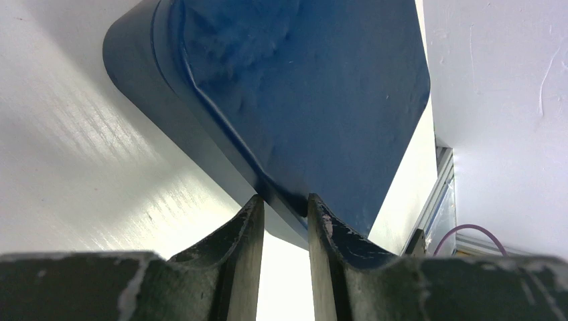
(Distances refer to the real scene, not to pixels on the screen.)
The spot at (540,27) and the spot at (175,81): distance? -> 51.9 cm
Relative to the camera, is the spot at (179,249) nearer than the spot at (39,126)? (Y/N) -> N
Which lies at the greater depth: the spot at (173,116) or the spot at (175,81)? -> The spot at (173,116)
